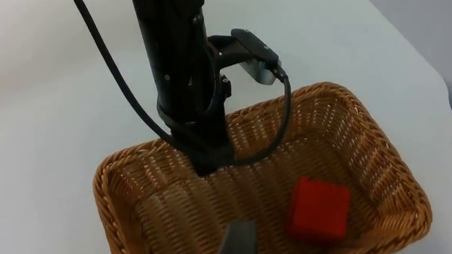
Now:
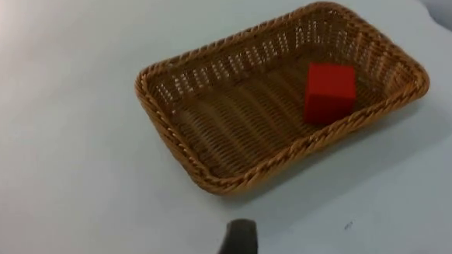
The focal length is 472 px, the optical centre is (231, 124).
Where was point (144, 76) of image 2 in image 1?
[105, 169]
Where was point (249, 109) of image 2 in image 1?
[225, 206]
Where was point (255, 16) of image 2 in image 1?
hidden
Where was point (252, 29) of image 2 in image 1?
[241, 112]
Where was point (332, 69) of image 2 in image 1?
[323, 190]
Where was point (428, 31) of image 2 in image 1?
[444, 114]
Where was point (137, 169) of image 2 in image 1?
out of view
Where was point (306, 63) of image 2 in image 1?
[299, 146]
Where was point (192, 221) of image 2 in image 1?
out of view
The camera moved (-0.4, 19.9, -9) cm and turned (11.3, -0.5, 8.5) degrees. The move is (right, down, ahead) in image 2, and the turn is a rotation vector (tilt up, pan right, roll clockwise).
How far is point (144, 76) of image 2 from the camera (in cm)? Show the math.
In image 1: (105, 169)
Lens distortion: small
With the camera's turn undone = (105, 169) rotated by (-11.3, 0.5, -8.5) degrees = (119, 284)
Shift in y = 284 - 76 = 208 px
Pixels from centre = 284 - 124 = 160 px
Depth = (focal length * move down - pixels from centre * move ahead) / shift = (472 * 19.9 - 160 * (-9)) / 208 = (9392.8 - (-1440)) / 208 = 10832.8 / 208 = 52.1 cm
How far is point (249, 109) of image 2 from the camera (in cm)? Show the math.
In image 1: (225, 206)
Lens distortion: small
With the camera's turn undone = (225, 206) rotated by (-11.3, 0.5, -8.5) degrees = (249, 306)
Shift in y = 306 - 109 = 197 px
Pixels from centre = 306 - 124 = 182 px
Depth = (focal length * move down - pixels from centre * move ahead) / shift = (472 * 19.9 - 182 * (-9)) / 197 = (9392.8 - (-1638)) / 197 = 11030.8 / 197 = 56.0 cm
